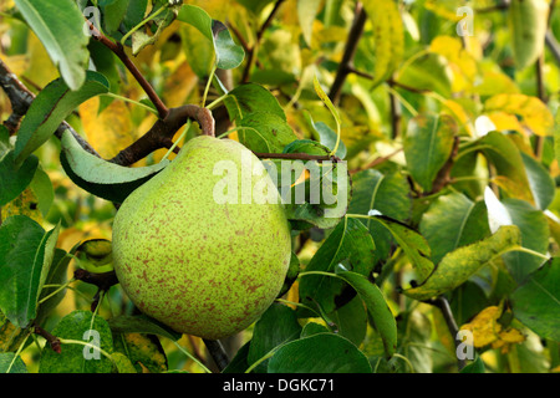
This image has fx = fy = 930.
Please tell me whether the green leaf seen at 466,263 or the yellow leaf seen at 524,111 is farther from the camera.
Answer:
The yellow leaf
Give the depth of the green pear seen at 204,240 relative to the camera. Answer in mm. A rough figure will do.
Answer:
383 mm
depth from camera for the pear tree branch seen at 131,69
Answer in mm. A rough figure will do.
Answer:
430 mm
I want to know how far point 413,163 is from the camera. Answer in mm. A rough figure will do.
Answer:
596 mm
